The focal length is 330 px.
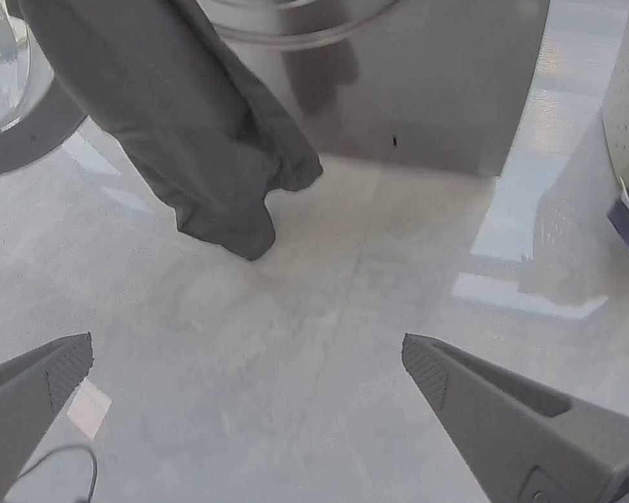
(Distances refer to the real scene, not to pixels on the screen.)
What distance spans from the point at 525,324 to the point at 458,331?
0.09m

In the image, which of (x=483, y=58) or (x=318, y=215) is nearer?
(x=483, y=58)

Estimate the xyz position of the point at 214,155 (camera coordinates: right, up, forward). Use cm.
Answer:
(-9.5, 9.1, 30.2)

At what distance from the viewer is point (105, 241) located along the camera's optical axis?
0.60m

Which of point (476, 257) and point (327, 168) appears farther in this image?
point (327, 168)

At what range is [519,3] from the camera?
0.771ft

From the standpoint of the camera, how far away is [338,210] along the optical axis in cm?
53.4

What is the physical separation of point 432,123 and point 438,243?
16.7cm

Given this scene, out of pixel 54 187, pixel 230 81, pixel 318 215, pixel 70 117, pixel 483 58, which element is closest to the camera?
pixel 230 81

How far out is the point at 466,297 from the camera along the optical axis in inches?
17.57

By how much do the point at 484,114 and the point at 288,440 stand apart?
466 millimetres

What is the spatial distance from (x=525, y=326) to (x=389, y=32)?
0.39 m

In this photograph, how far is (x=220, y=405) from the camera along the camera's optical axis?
44.4cm

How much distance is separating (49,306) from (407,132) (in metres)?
0.73

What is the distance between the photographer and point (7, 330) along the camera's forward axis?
0.55 metres

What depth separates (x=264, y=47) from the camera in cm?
37.4

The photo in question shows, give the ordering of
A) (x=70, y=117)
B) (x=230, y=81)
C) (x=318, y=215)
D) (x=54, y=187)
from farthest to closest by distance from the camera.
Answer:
(x=54, y=187), (x=318, y=215), (x=70, y=117), (x=230, y=81)

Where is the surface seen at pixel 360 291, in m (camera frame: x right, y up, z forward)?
(0.064, -0.056, 0.478)

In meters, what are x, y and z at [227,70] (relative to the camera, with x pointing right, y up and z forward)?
(-0.072, 0.156, 0.255)

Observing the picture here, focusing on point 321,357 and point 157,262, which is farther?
point 157,262

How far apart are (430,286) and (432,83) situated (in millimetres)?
261

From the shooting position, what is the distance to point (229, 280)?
520mm

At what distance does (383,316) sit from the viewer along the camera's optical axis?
1.504 feet
